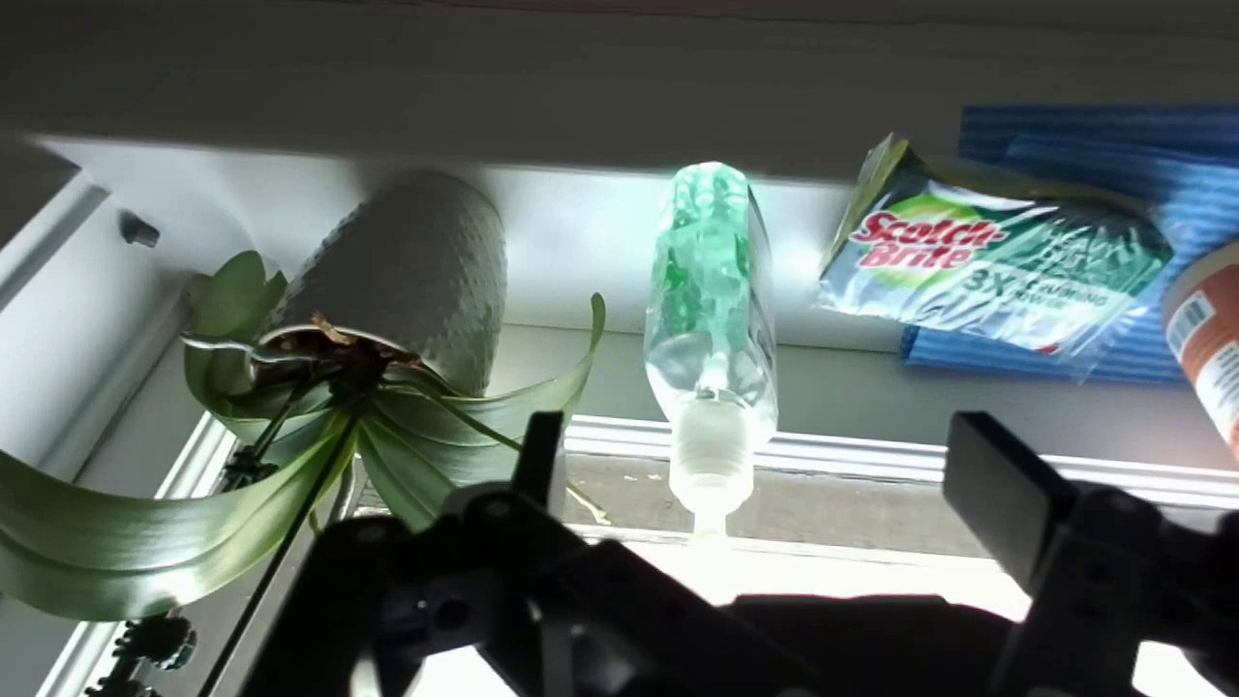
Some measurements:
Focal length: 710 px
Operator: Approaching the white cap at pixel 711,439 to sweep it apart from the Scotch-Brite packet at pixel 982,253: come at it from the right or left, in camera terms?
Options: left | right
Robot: right
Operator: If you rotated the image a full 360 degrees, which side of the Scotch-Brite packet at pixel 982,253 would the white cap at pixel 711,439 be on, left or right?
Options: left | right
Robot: left
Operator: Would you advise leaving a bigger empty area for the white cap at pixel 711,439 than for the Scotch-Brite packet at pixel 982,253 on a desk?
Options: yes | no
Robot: no
